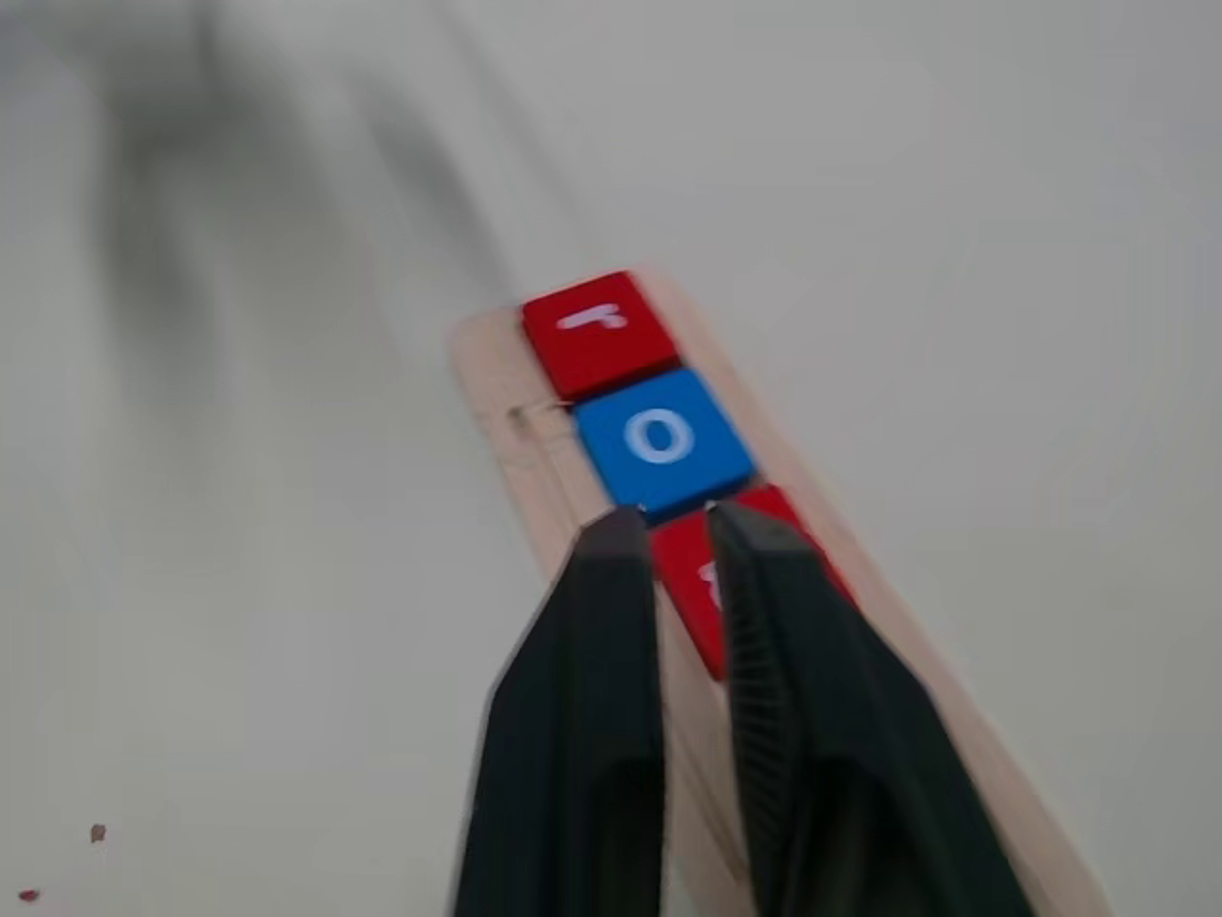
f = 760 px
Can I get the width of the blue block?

3.2 cm.

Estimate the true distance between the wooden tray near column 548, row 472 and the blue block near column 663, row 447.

2.7 cm.

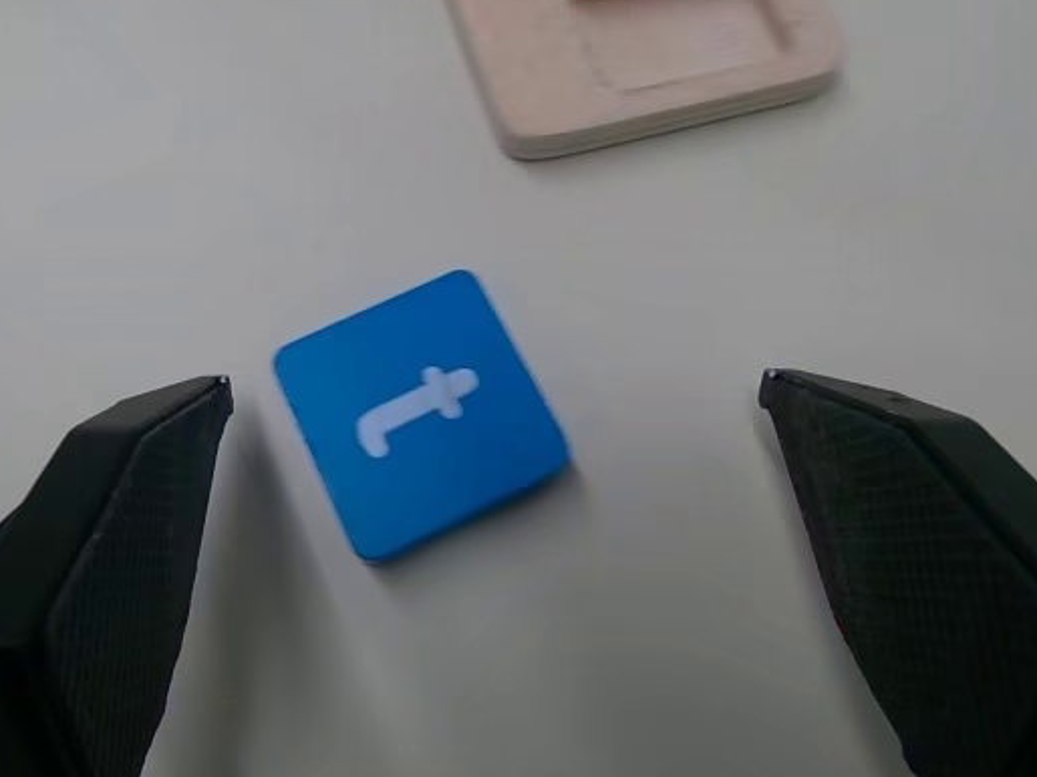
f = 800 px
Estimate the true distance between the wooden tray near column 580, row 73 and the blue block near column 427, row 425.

7.1 cm.

